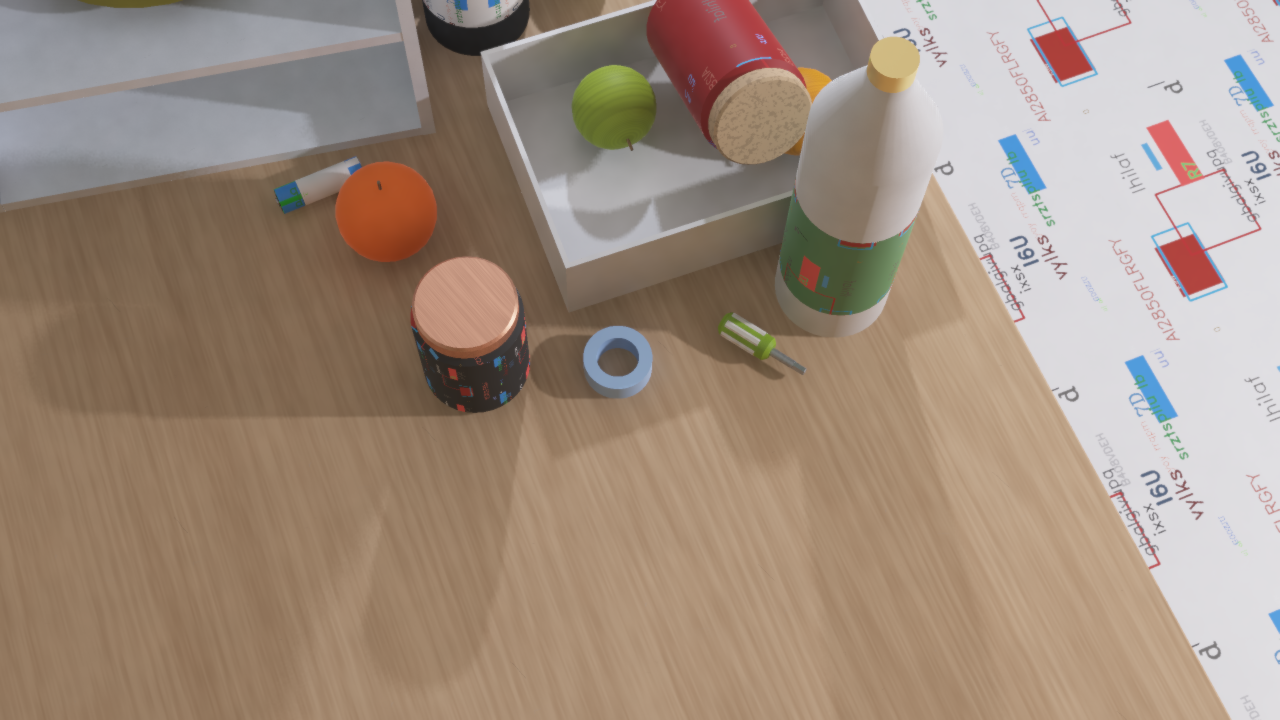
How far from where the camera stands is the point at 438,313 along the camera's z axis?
1.11 meters

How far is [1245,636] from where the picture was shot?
5.809ft

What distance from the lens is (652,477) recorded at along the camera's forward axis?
118.4 cm

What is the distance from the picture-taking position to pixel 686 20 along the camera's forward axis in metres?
1.21

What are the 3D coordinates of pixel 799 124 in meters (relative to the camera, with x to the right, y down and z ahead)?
(0.118, -0.175, 1.189)

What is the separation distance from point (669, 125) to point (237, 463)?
434 millimetres

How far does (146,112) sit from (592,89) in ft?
1.20

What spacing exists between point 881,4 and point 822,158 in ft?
3.76

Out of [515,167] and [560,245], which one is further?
[515,167]

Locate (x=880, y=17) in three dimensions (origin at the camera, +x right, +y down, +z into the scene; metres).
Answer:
(0.314, -0.448, 2.094)

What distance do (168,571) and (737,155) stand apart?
1.680ft

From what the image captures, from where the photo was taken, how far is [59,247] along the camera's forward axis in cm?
125.3

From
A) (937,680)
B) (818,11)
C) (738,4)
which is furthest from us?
(818,11)

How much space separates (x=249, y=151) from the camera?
1.28 metres

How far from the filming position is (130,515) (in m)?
1.17

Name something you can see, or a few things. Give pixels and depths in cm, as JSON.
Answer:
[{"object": "battery", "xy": [315, 185], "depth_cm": 125.6}]

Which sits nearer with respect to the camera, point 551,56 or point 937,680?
point 937,680

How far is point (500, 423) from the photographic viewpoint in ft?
3.93
